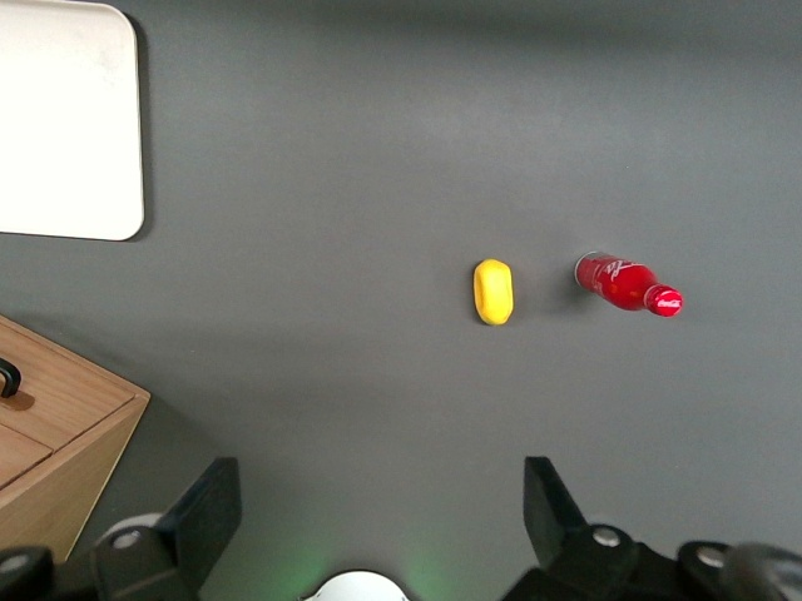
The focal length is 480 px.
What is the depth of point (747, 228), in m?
0.609
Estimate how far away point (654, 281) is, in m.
0.478
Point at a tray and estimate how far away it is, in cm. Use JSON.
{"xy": [63, 127], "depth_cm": 56.8}
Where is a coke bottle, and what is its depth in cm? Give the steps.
Location: (622, 284)
Edge pixels: (622, 308), (637, 263)
Apparent size = sqrt((637 - 622)^2 + (308 - 263)^2) = 47 px
True size: about 5.1 cm
Depth = focal length * true size / apparent size = 480 * 5.1 / 47 = 52.1 cm
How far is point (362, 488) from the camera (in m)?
0.676
